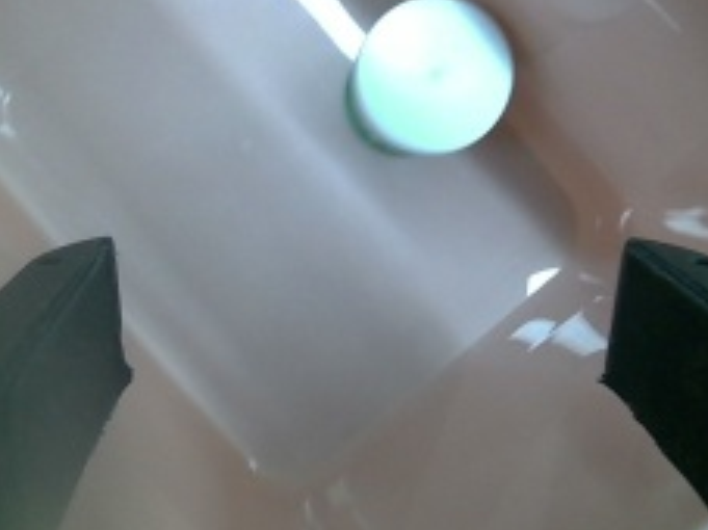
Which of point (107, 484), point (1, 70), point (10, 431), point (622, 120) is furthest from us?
point (1, 70)

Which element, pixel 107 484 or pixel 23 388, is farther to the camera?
pixel 107 484

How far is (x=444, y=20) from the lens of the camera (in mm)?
172

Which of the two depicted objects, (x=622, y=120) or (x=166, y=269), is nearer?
(x=622, y=120)

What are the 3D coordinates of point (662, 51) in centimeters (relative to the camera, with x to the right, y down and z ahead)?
(6.5, -4.5, 14.5)

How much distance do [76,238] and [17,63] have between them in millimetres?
62

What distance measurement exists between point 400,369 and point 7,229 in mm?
138

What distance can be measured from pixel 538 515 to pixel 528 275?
0.102 m

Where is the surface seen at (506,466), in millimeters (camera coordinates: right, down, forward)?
(38, 50, 174)

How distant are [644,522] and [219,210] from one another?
155mm

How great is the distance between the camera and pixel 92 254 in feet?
0.288

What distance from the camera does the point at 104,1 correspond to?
216 millimetres

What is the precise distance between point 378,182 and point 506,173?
4.4 centimetres

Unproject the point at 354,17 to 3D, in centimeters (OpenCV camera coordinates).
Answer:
(0.0, -8.3, 22.3)

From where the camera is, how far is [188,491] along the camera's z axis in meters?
0.199

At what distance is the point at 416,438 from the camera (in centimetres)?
22.3

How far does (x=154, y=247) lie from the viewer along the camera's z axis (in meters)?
0.227

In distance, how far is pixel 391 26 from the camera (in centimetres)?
17.2

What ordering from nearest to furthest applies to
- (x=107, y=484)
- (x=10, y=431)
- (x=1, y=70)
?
(x=10, y=431) → (x=107, y=484) → (x=1, y=70)

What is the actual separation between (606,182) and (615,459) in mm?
98

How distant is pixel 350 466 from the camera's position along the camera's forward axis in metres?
0.241

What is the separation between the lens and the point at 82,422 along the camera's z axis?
3.29 inches
